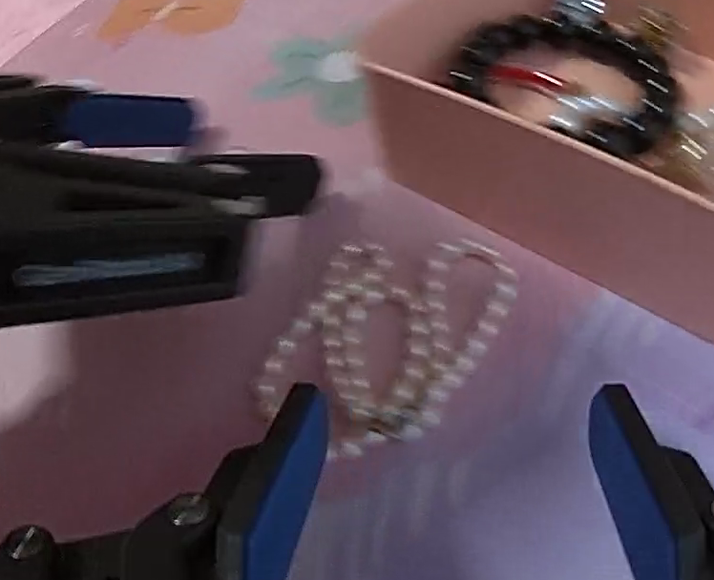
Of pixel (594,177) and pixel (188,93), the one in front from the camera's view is pixel (594,177).
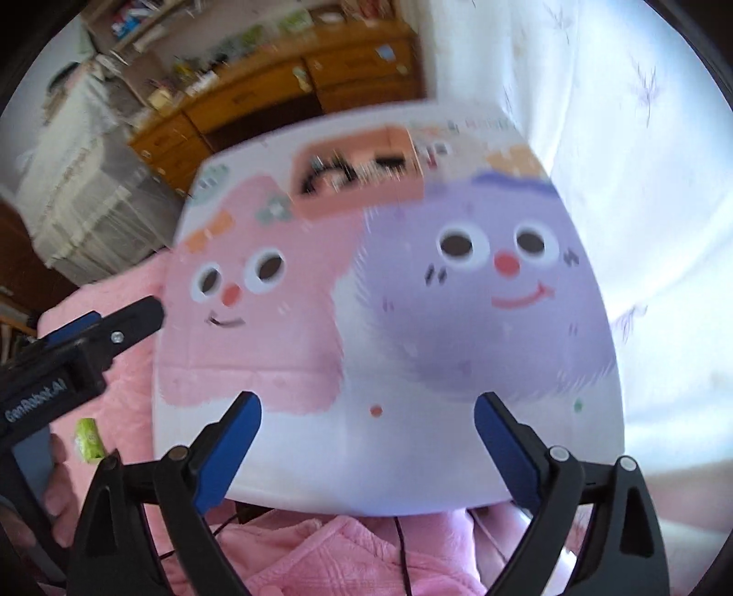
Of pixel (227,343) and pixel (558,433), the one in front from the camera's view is pixel (558,433).
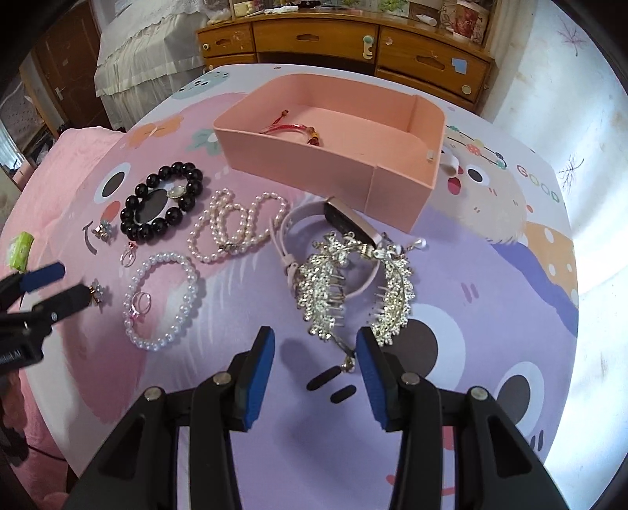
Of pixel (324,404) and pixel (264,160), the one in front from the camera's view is pixel (324,404).
